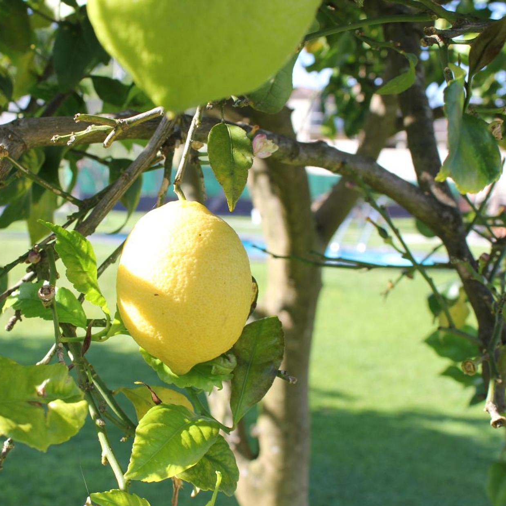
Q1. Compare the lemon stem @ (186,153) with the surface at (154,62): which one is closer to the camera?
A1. That would be the surface at (154,62).

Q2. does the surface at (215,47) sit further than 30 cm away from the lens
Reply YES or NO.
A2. YES

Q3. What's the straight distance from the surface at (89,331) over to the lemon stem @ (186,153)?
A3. About 11.0 cm, straight-line.

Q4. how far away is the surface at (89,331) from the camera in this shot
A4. Depth: 58.6 cm.

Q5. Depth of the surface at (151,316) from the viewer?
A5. The surface at (151,316) sits about 58.0 cm away.

